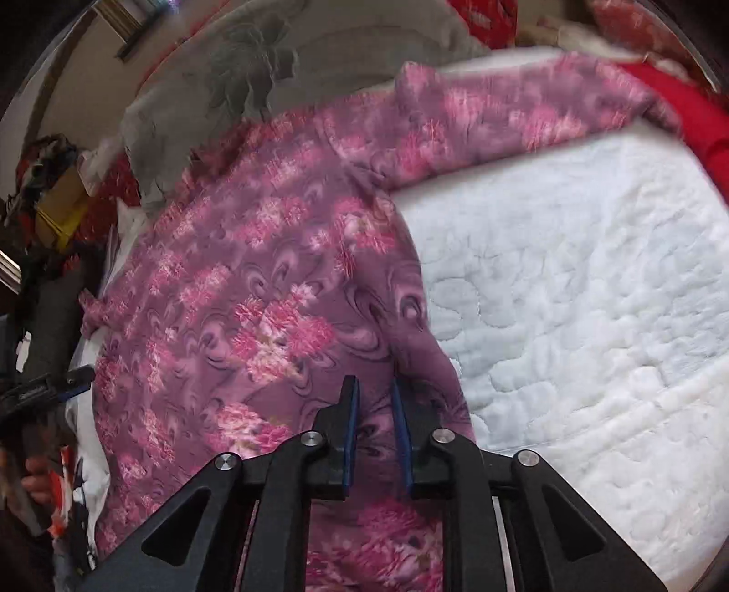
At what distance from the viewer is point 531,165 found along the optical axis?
0.138 meters

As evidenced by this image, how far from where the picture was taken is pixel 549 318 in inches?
4.14

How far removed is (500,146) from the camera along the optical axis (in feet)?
0.486

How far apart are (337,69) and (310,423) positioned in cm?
37.8

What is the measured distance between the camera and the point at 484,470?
0.059 m

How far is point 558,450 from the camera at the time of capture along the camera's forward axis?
8.3 cm

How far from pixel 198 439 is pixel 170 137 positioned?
454mm

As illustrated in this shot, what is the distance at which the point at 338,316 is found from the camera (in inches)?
5.63

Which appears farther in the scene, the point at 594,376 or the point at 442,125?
the point at 442,125

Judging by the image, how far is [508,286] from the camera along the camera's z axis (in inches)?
4.71

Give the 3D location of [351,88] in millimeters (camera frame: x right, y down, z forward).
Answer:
(-22, -282, 273)

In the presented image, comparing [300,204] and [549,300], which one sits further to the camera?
[300,204]

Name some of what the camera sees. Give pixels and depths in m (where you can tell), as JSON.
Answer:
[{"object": "red cloth", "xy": [684, 119]}, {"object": "sleeve", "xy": [501, 119], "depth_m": 0.158}, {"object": "cloth met bare mattress", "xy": [570, 296], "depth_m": 0.104}]

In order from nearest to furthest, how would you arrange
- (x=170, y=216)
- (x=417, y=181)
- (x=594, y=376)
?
(x=594, y=376), (x=417, y=181), (x=170, y=216)

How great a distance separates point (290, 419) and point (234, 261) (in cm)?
13.4

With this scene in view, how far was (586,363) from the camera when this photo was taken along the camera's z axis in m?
0.091

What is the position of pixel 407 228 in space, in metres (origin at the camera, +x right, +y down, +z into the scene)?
(0.021, -0.044, 0.147)

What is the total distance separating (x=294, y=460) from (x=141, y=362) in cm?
23.3
